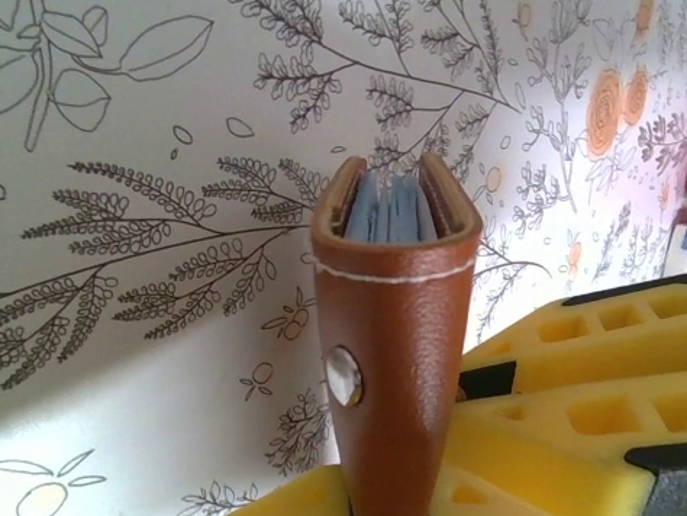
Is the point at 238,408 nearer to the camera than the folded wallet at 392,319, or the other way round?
folded wallet at 392,319
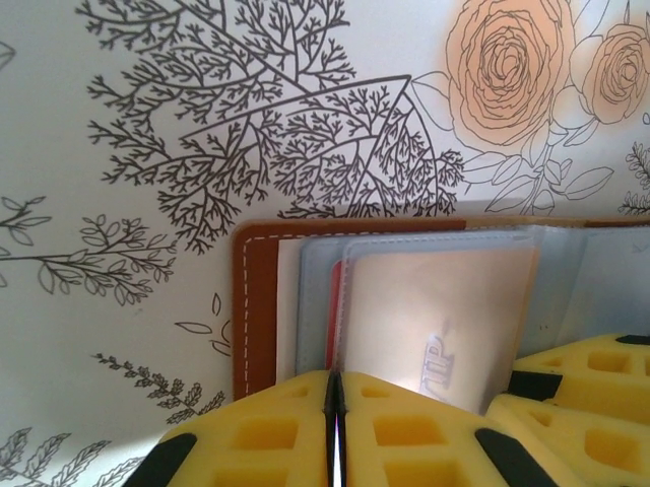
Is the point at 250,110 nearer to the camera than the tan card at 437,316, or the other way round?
point at 250,110
